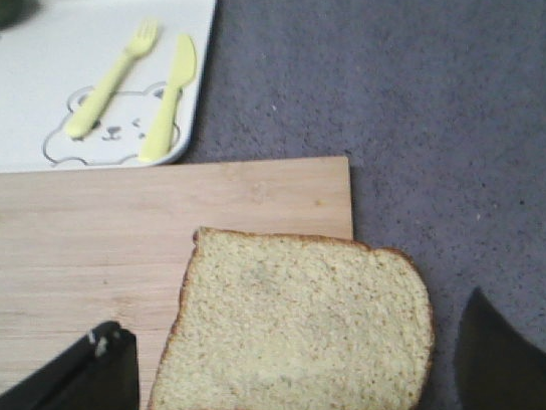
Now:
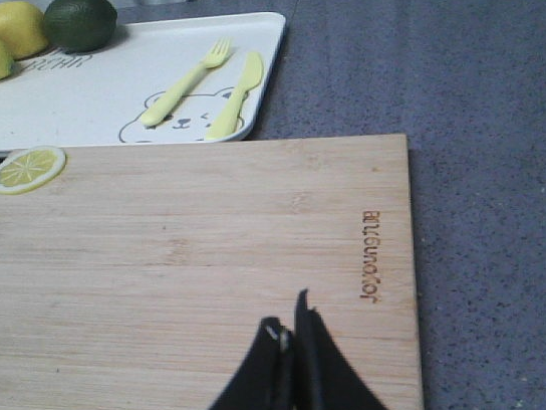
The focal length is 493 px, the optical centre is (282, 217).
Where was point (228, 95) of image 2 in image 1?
[160, 95]
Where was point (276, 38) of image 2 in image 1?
[208, 15]
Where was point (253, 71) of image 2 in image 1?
[185, 62]
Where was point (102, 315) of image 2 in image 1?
hidden
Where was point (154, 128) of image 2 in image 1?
[81, 140]
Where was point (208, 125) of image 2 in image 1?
[141, 135]
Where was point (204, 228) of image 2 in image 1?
[148, 281]
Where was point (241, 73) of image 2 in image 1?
[172, 64]
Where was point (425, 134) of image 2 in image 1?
[367, 146]
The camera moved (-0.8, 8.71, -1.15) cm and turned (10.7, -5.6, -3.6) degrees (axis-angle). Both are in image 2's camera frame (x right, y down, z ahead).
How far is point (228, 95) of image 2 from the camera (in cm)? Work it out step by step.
Same point in image 1: (160, 95)
Lens distortion: small
Corrected for the turn = (160, 95) rotated by (-10.7, 5.6, 3.6) degrees = (218, 185)
Shift in y = 185 − 95 = 90 px
Pixels from centre = 185 − 217 = -32 px
Depth = (focal length × move down − pixels from centre × move ahead) ÷ shift = (493 × 8.71 − (-32) × (-1.15)) ÷ 90 = (4294.03 − 36.8) ÷ 90 = 4257.23 ÷ 90 = 47.3 cm
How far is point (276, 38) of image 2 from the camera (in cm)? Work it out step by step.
Same point in image 1: (208, 15)
Lens distortion: small
Corrected for the turn = (208, 15) rotated by (-10.7, 5.6, 3.6) degrees = (269, 115)
Shift in y = 115 − 38 = 77 px
Pixels from centre = 115 − 217 = -102 px
Depth = (focal length × move down − pixels from centre × move ahead) ÷ shift = (493 × 8.71 − (-102) × (-1.15)) ÷ 77 = (4294.03 − 117.3) ÷ 77 = 4176.73 ÷ 77 = 54.2 cm
